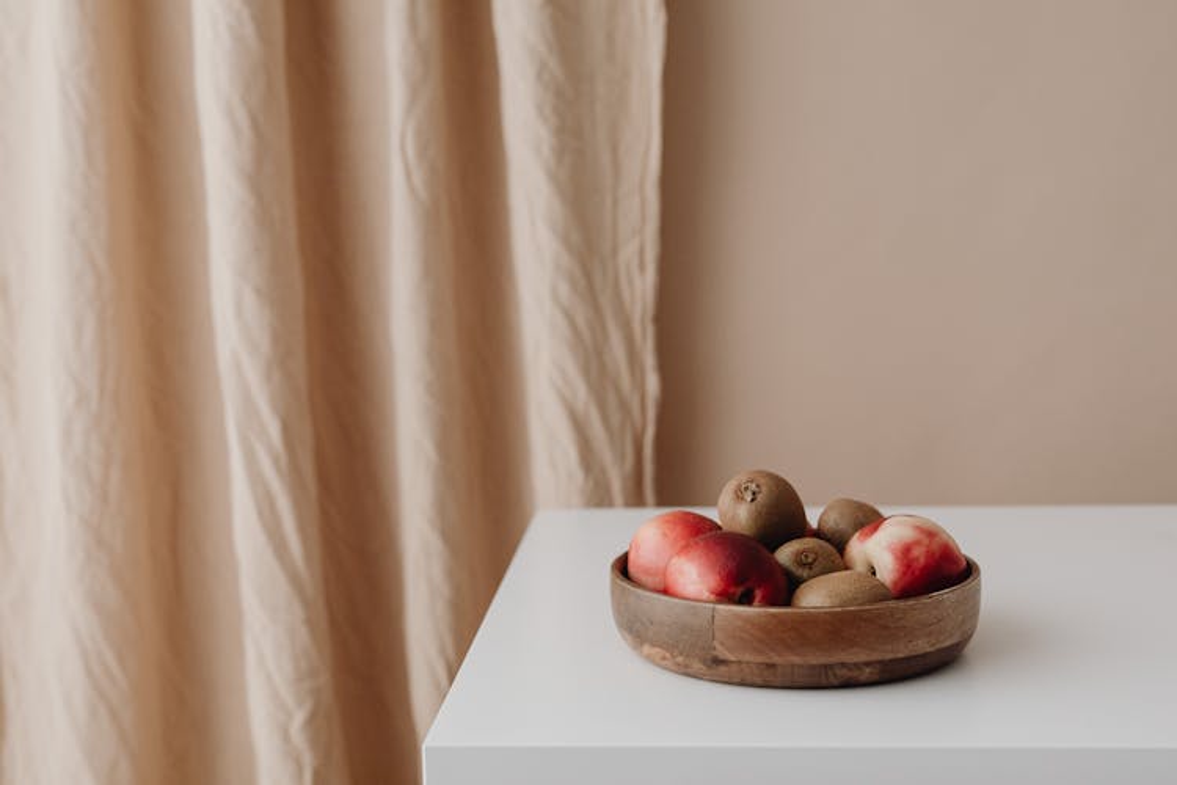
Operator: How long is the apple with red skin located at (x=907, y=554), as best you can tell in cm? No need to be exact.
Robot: About 8 centimetres
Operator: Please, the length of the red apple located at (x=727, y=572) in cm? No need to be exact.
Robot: About 8 centimetres
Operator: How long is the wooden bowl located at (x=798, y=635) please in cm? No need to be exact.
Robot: About 21 centimetres
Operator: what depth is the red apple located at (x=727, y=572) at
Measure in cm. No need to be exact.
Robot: About 119 centimetres
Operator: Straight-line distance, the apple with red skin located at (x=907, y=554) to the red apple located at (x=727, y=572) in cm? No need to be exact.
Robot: About 12 centimetres
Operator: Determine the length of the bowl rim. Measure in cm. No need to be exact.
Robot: About 24 centimetres
